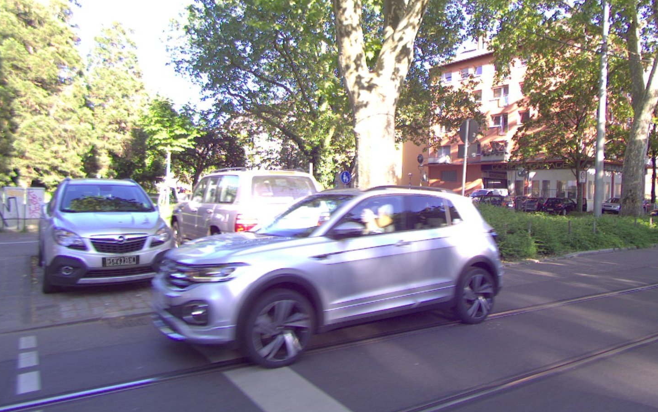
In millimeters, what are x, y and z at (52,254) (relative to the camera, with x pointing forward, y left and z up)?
(6220, 3685, -616)

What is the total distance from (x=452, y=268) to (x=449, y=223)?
95cm

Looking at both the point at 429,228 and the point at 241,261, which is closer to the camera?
the point at 241,261

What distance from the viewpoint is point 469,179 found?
162 ft

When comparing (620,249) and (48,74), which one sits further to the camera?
(48,74)

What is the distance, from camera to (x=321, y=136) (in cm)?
3249

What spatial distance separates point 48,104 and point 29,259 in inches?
1155

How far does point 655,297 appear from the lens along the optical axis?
6.50 meters

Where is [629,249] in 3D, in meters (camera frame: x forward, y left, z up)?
(12.98, -9.01, -1.24)

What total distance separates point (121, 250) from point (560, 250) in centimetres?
1092

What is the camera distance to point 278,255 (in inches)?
157

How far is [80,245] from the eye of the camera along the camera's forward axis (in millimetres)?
6437

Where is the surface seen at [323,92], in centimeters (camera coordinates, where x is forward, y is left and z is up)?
(1190, 13, 291)

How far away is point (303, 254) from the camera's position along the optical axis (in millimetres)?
4047

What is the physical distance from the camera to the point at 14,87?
3219 cm

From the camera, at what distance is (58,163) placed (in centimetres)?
3282

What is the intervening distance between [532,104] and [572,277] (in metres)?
34.2

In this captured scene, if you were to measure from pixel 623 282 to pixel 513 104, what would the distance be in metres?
41.1

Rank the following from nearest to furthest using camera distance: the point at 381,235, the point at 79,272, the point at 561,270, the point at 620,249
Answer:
the point at 381,235, the point at 79,272, the point at 561,270, the point at 620,249

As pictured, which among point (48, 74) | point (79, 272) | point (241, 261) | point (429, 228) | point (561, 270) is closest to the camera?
point (241, 261)

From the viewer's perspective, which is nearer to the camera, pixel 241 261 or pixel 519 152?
pixel 241 261

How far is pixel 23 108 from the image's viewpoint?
3302cm

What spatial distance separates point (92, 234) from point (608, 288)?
787 centimetres
